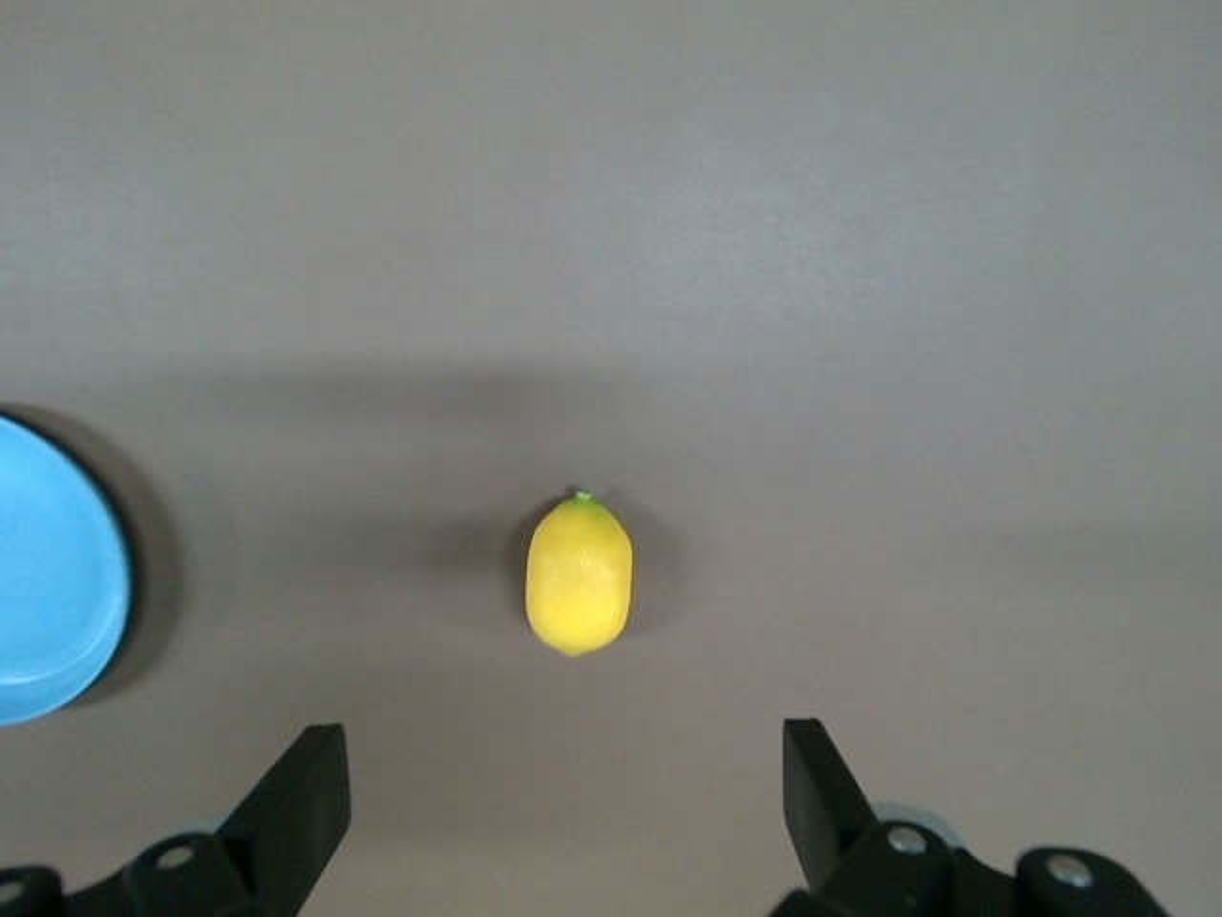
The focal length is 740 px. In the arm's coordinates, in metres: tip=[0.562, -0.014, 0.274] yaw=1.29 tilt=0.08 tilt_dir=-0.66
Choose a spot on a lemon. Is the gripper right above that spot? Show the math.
Lemon: pixel (579, 562)
Where the gripper would land: (605, 475)
Gap right in the picture ≈ -0.013 m
Gap up in the picture ≈ -0.037 m
Picture right, in the arm's axes = (cos(yaw), sin(yaw)) = (cos(1.29), sin(1.29)) = (0.277, 0.961)
Picture up, in the arm's axes = (-sin(yaw), cos(yaw)) = (-0.961, 0.277)
Move = gap right × picture right + gap up × picture up = -0.013 × (0.277, 0.961) + (-0.037) × (-0.961, 0.277) = (0.032, -0.023) m
Target = tip + move = (0.562, -0.014) + (0.032, -0.023) = (0.594, -0.037) m
Distance to move = √(0.032² + (-0.023)²) = 0.039 m
Lined up (within 0.02 m)? 0.039 ≥ 0.02, so no
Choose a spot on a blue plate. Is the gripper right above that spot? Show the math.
Blue plate: pixel (65, 562)
Where the gripper would land: (605, 475)
Gap right in the picture ≈ -0.331 m
Gap up in the picture ≈ -0.051 m
Picture right, in the arm's axes = (cos(yaw), sin(yaw)) = (cos(1.29), sin(1.29)) = (0.277, 0.961)
Picture up, in the arm's axes = (-sin(yaw), cos(yaw)) = (-0.961, 0.277)
Move = gap right × picture right + gap up × picture up = -0.331 × (0.277, 0.961) + (-0.051) × (-0.961, 0.277) = (-0.043, -0.332) m
Target = tip + move = (0.562, -0.014) + (-0.043, -0.332) = (0.519, -0.346) m
Distance to move = √((-0.043)² + (-0.332)²) = 0.335 m
Lined up (within 0.02 m)? 0.335 ≥ 0.02, so no
